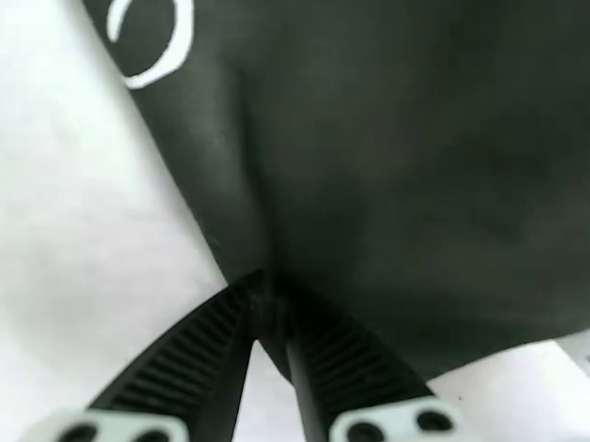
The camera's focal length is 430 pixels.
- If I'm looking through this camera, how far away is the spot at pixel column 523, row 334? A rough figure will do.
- 5 inches or so.
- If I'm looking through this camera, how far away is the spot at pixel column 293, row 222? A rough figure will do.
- 5 inches or so.
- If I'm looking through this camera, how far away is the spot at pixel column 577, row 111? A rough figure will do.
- 4 inches or so.
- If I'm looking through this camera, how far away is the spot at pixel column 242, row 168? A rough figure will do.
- 5 inches or so.
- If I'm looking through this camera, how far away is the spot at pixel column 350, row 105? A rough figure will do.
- 4 inches or so.
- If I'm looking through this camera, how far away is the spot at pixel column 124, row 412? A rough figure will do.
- 3 inches or so.
